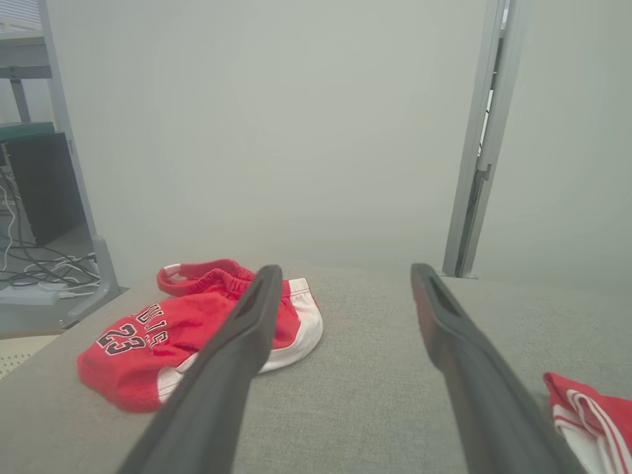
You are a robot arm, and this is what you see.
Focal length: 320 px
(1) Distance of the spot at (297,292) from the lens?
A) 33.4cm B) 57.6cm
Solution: A) 33.4cm
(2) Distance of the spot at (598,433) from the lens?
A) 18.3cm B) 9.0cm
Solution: A) 18.3cm
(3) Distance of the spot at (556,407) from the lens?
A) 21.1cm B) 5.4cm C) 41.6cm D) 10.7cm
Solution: A) 21.1cm
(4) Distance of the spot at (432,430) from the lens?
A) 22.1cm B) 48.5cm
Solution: A) 22.1cm
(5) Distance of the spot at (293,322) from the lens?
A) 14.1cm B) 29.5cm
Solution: B) 29.5cm
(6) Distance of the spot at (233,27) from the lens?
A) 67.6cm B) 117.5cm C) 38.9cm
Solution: A) 67.6cm
